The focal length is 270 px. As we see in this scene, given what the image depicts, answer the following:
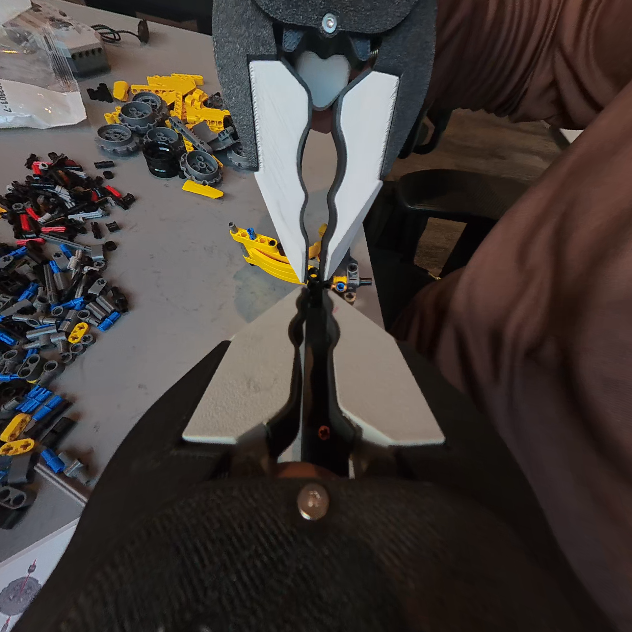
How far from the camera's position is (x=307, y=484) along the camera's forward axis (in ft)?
0.172

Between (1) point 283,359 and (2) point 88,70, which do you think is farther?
(2) point 88,70

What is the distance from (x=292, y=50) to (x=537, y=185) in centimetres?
24.9

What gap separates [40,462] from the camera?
152 mm

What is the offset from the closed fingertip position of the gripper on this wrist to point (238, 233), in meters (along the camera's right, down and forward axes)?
(-0.059, -0.048, 0.051)

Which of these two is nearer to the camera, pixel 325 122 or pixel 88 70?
pixel 325 122

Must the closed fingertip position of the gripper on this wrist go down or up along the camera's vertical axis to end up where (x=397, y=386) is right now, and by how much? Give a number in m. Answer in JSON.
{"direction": "down", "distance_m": 0.036}

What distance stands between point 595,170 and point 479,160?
199.7 centimetres

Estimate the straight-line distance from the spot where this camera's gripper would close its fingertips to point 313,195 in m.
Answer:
0.202

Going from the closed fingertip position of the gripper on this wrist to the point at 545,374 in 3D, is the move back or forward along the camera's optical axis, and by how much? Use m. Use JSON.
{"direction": "forward", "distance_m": 0.036}

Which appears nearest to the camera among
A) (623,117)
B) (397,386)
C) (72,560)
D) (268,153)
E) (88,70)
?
(72,560)

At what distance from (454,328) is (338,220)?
18.5 cm

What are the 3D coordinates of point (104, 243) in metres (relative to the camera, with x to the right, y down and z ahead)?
(-0.181, -0.062, 0.227)

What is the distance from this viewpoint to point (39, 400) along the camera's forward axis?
0.163m

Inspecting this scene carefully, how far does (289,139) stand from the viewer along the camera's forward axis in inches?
4.84

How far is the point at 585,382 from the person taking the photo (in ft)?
0.546

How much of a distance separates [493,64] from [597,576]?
39.2 cm

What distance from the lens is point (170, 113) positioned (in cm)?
31.6

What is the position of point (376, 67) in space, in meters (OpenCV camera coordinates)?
(0.026, -0.107, 0.114)

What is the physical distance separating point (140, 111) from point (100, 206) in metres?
0.140

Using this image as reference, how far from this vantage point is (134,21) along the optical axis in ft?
1.347

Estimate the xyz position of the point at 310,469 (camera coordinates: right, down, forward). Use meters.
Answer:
(-0.003, 0.077, 0.133)

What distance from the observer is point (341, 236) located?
0.471 ft

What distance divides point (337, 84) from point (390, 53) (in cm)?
3.0

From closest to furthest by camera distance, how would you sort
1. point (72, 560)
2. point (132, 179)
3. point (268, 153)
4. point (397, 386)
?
point (72, 560)
point (397, 386)
point (268, 153)
point (132, 179)

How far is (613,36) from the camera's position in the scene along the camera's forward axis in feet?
0.714

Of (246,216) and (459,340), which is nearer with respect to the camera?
(459,340)
